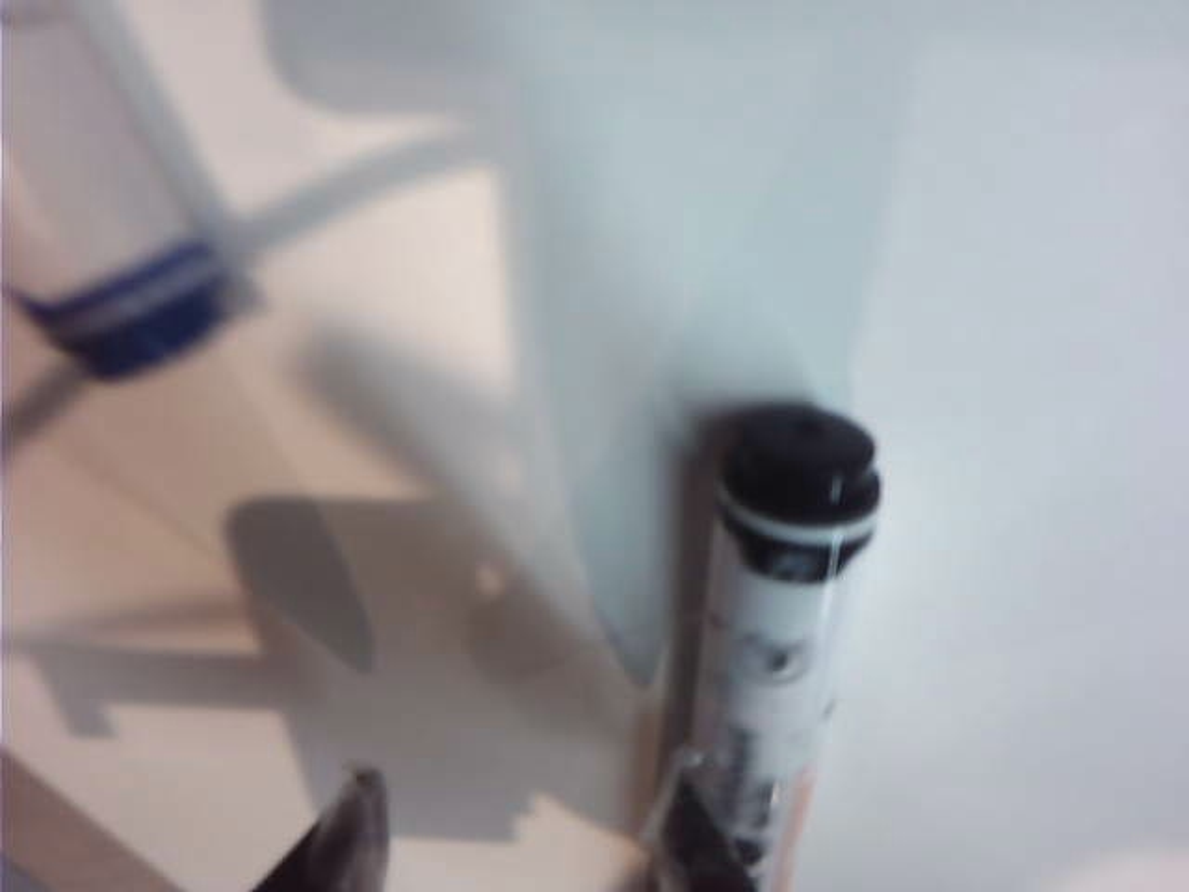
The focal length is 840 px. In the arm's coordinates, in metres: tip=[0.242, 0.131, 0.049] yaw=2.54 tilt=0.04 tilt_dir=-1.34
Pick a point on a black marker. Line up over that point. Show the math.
Black marker: pixel (788, 575)
Going straight down, the gripper lands at: (542, 666)
Error right in the picture ≈ 0.027 m
Error up in the picture ≈ 0.028 m
Picture right, in the arm's axes = (cos(yaw), sin(yaw)) = (cos(2.54), sin(2.54)) = (-0.824, 0.566)
Picture up, in the arm's axes = (-sin(yaw), cos(yaw)) = (-0.566, -0.824)
Move = error right × picture right + error up × picture up = 0.027 × (-0.824, 0.566) + 0.028 × (-0.566, -0.824) = (-0.038, -0.008) m
Target = tip + move = (0.242, 0.131) + (-0.038, -0.008) = (0.204, 0.123) m
Distance to move = √((-0.038)² + (-0.008)²) = 0.039 m
Lined up before the move (within 0.02 m)? 0.039 ≥ 0.02, so no
